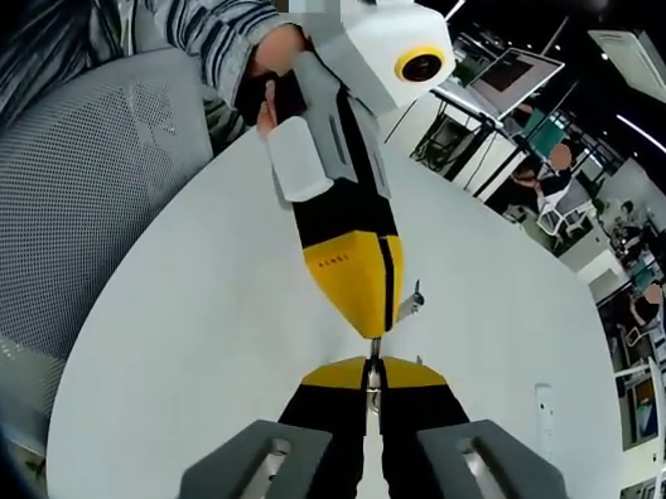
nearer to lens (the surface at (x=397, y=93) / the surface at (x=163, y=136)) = The surface at (x=397, y=93)
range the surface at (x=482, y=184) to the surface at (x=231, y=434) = 201.3 centimeters
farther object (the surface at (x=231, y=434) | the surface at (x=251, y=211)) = The surface at (x=251, y=211)
